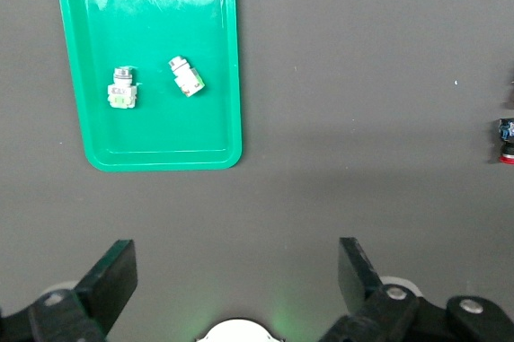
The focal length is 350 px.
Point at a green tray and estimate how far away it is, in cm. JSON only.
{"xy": [137, 13], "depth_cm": 55.0}
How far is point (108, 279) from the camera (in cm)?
12.3
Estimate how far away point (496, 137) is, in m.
0.60
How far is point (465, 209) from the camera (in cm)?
63.5
